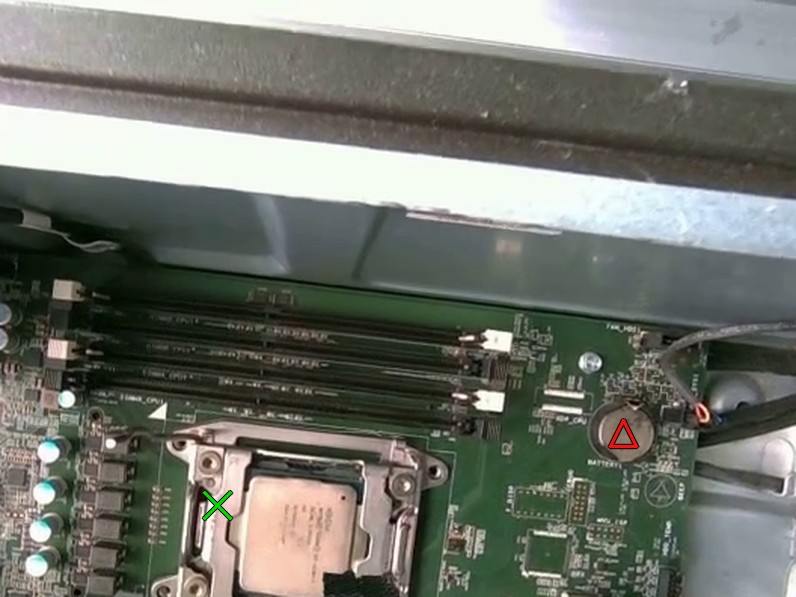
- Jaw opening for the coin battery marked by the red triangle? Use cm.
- I'd estimate 2.3 centimeters.
